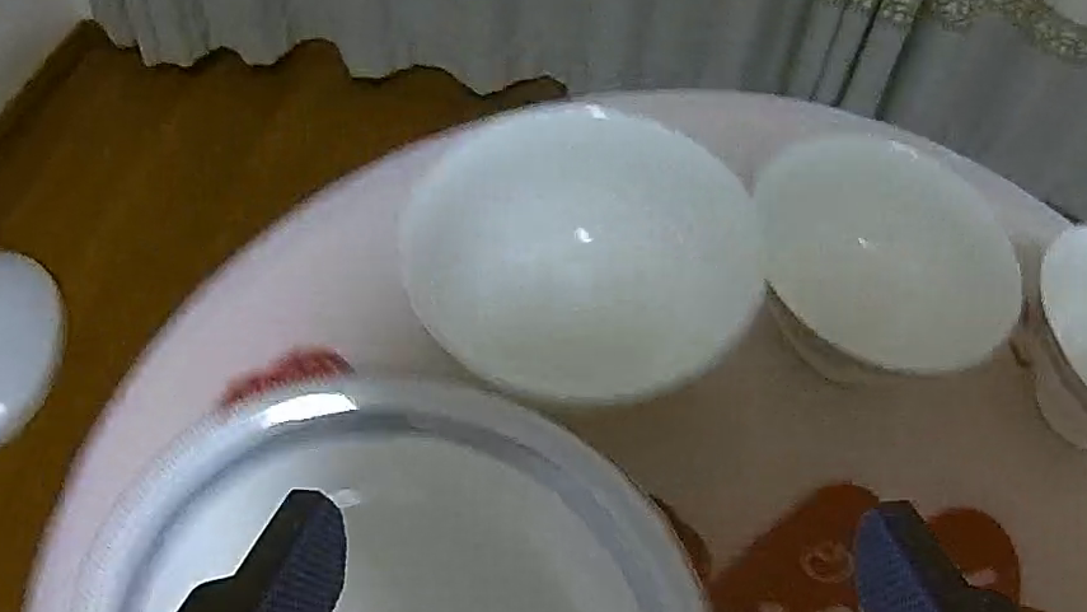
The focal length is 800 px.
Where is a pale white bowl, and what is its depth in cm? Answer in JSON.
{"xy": [582, 255], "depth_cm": 34.7}
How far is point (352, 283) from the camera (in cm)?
34.9
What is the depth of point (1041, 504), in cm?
32.0
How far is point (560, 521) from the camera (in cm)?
27.9
